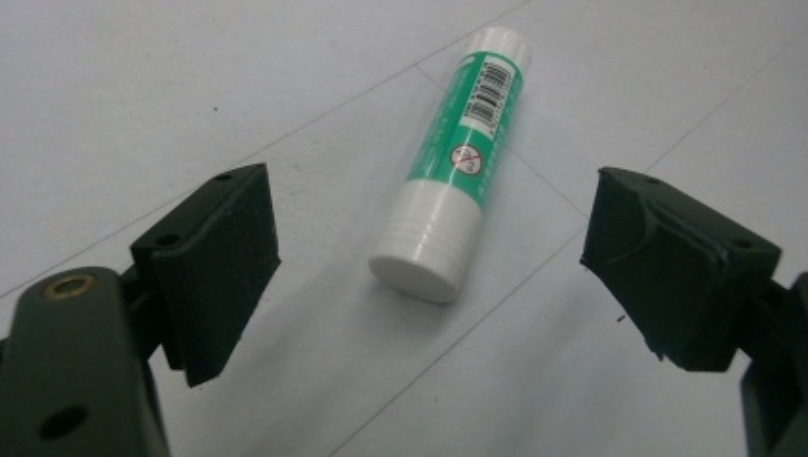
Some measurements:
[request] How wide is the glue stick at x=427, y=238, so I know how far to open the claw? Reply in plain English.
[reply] 2.2 cm, roughly.
